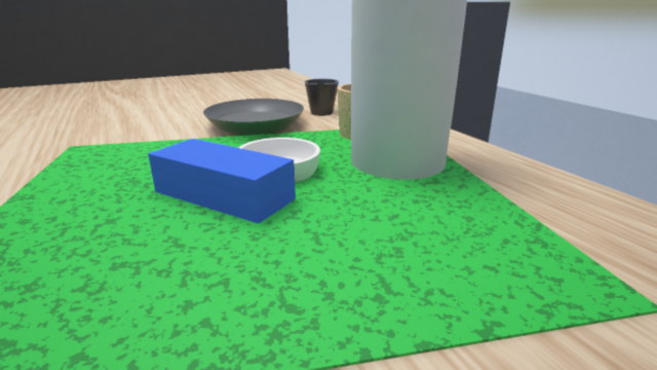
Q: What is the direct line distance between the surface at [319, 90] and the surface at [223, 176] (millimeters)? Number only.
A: 326
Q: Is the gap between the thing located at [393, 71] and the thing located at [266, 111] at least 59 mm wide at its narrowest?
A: Yes
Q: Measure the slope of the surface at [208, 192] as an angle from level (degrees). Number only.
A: 90
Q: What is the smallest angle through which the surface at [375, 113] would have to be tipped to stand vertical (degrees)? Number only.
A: 1
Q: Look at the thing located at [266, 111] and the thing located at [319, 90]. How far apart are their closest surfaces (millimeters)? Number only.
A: 26
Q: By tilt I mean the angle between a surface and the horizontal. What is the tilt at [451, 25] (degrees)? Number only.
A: 90
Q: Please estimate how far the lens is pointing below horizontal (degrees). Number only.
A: 24
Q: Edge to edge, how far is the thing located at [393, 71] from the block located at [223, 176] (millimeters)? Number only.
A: 87
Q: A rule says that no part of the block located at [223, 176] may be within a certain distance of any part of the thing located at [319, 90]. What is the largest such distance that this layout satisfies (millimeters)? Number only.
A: 256
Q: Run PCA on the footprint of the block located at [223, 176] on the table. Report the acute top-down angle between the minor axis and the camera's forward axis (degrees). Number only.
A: 30
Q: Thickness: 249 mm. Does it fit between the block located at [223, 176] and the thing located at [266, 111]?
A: No
